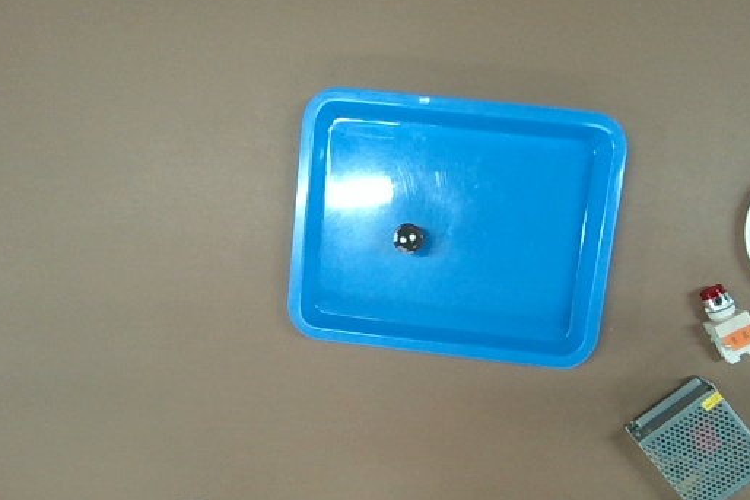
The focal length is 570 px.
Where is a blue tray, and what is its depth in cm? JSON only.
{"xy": [505, 188], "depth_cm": 60.8}
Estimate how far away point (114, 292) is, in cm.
65.3
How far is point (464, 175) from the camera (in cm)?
60.8
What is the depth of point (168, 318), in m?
0.654
